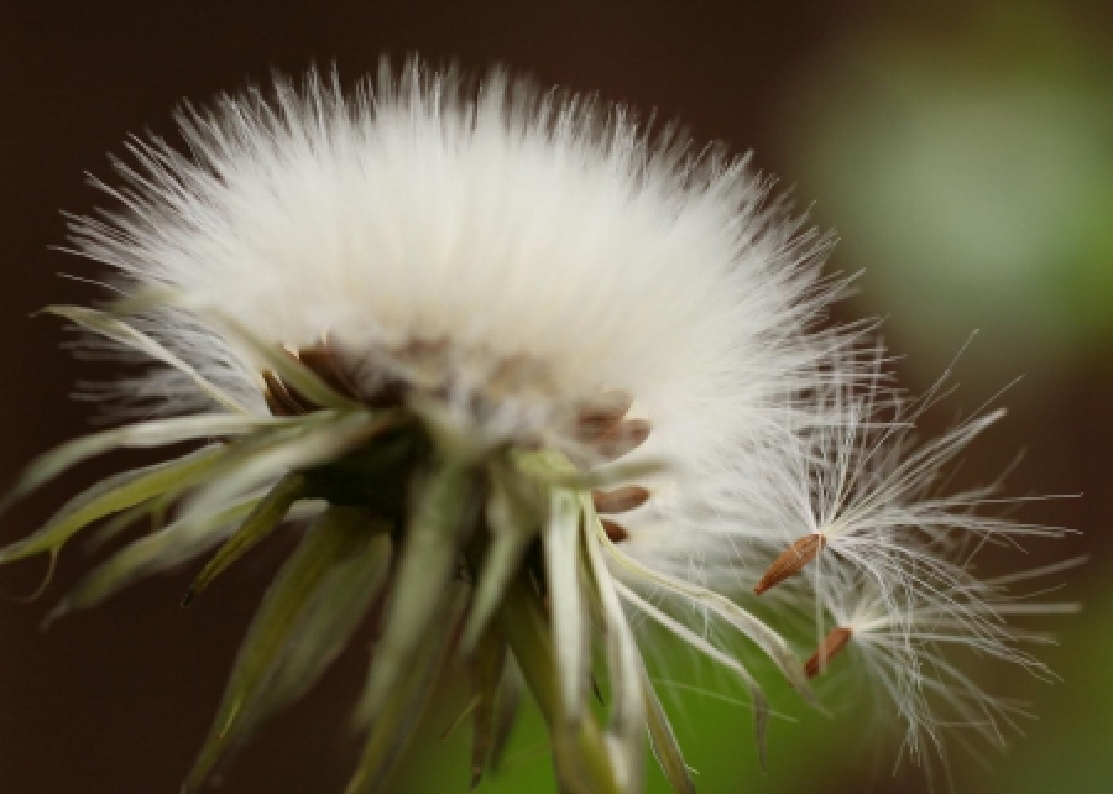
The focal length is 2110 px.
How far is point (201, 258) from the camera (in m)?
0.085
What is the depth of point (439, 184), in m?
0.083
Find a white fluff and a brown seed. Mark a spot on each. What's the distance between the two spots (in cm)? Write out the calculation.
White fluff: at (478, 256), depth ≈ 8.0 cm
Brown seed: at (792, 562), depth ≈ 8.4 cm
Offset across the image ≈ 1.7 cm
Depth offset = 8.4 - 8.0 = 0.4 cm
Total distance = √(offset across the image² + depth offset²) = √(1.7² + 0.4²) = 1.7 cm
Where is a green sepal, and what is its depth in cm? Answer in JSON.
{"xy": [290, 629], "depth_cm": 8.0}
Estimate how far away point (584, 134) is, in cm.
8.5
